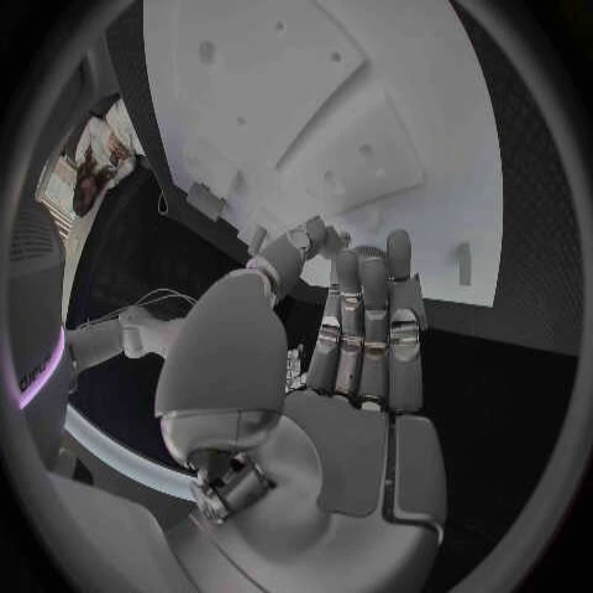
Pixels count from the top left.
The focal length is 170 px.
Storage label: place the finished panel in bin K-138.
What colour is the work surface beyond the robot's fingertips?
White or light grey

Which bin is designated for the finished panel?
The finished panel should be placed in bin K-138.

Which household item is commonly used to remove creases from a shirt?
A clothes iron

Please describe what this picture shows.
A grey robotic hand with jointed fingers reaches towards a pale surface bearing flat panels and small pieces, with other robotic parts visible at the left.

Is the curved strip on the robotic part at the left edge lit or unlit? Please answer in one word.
Lit

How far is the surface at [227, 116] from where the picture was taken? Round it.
4 in

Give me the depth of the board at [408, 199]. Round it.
4 in

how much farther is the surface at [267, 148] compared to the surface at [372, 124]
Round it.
2 in

